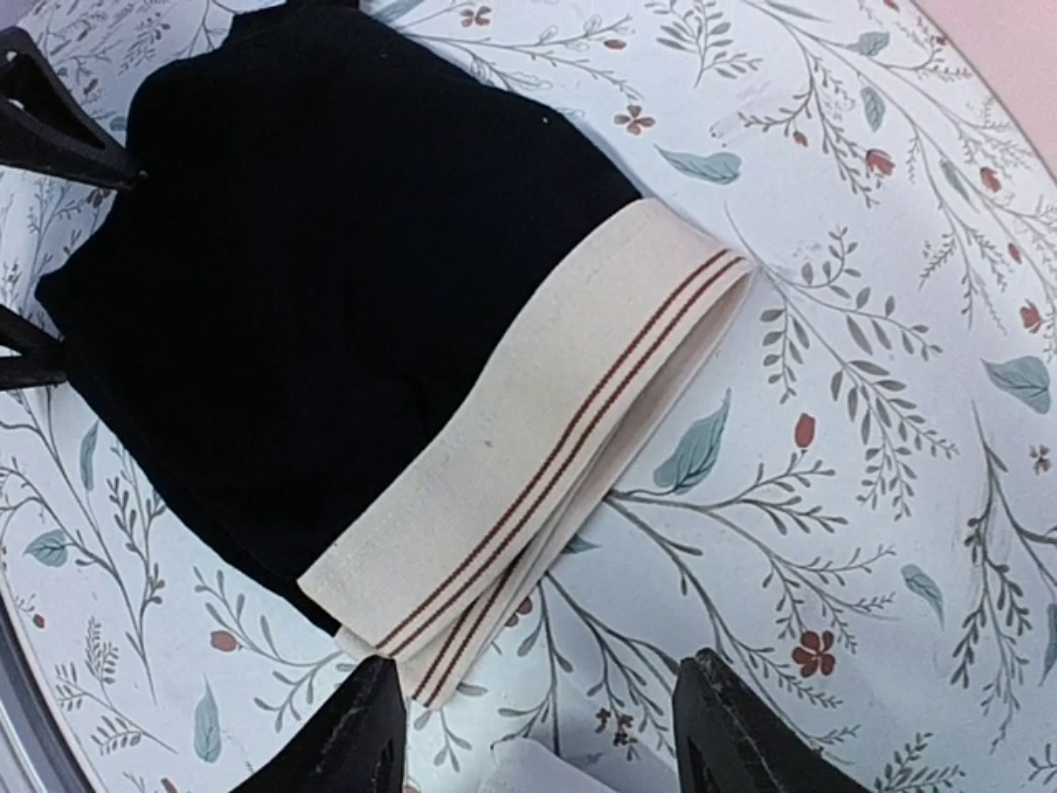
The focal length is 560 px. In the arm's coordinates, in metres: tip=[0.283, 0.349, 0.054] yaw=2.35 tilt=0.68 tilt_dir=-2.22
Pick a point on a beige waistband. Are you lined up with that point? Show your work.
Beige waistband: at (545, 430)
Going straight down, the gripper lands at: (558, 632)
Gap right in the picture ≈ -0.001 m
Gap up in the picture ≈ 0.052 m
Picture right, in the arm's axes = (cos(yaw), sin(yaw)) = (cos(2.35), sin(2.35)) = (-0.703, 0.711)
Picture up, in the arm's axes = (-sin(yaw), cos(yaw)) = (-0.711, -0.703)
Move = gap right × picture right + gap up × picture up = -0.001 × (-0.703, 0.711) + 0.052 × (-0.711, -0.703) = (-0.036, -0.037) m
New position = tip + move = (0.283, 0.349) + (-0.036, -0.037) = (0.247, 0.312) m
Distance to move = √((-0.036)² + (-0.037)²) = 0.052 m
Lined up (within 0.02 m)? 0.052 ≥ 0.02, so no
